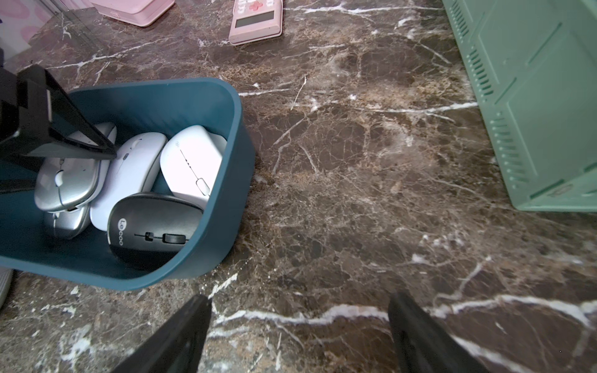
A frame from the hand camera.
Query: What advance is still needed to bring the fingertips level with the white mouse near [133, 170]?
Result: approx. 136 mm
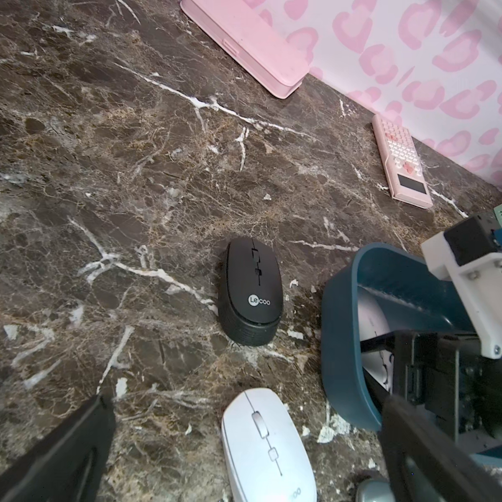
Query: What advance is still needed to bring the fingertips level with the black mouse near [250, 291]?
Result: approx. 139 mm
